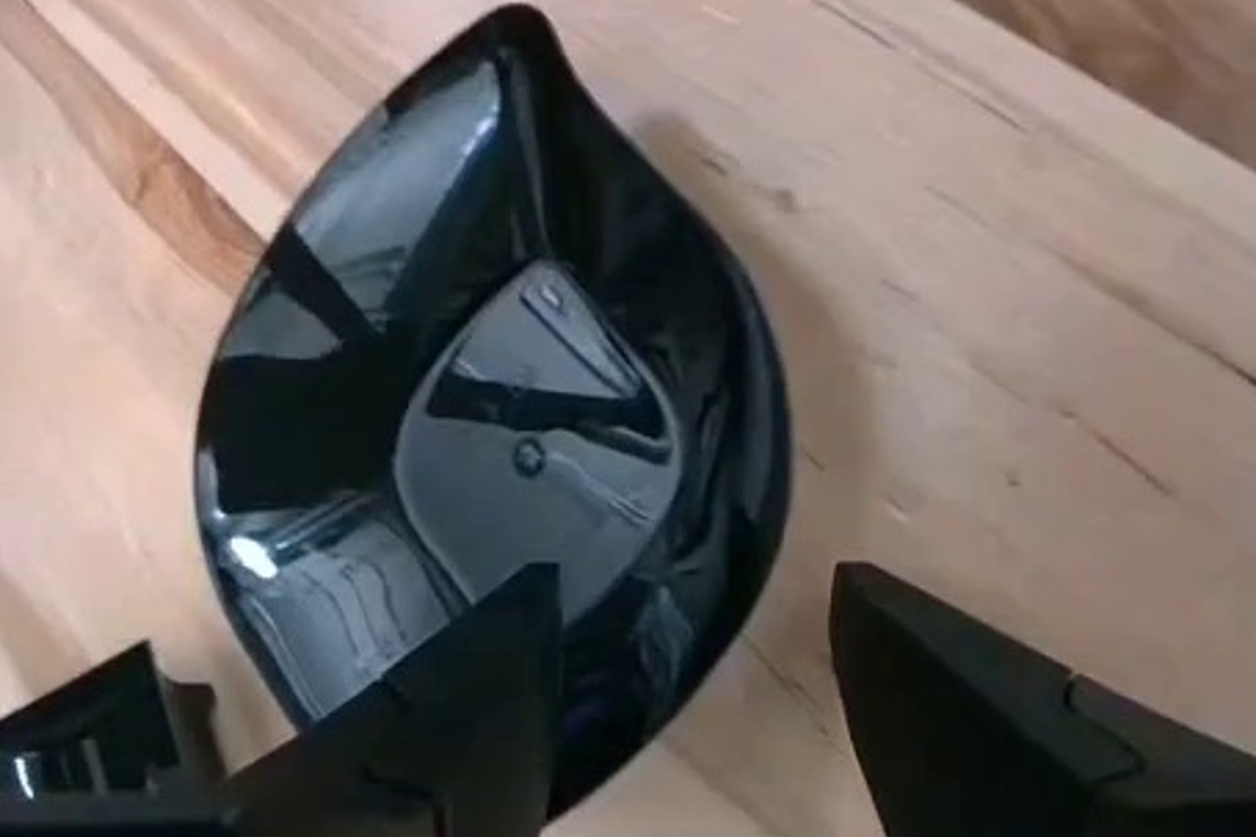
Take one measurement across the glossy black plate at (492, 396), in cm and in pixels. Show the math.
Real size ≈ 7.9 cm
Edge pixels: (293, 210), (683, 701)
Apparent size = √((683 − 293)² + (701 − 210)²) = 627 px
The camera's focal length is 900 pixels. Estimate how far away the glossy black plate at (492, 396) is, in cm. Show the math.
Distance from the camera = focal length × real size ÷ apparent size = 900 × 7.9 ÷ 627 = 11.3 cm
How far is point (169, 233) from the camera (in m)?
0.173
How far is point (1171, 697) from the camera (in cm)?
9.8
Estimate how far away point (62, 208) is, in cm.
18.8
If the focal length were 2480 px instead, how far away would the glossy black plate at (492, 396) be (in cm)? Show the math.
Distance from the camera = focal length × real size ÷ apparent size = 2480 × 7.9 ÷ 627 = 31.2 cm
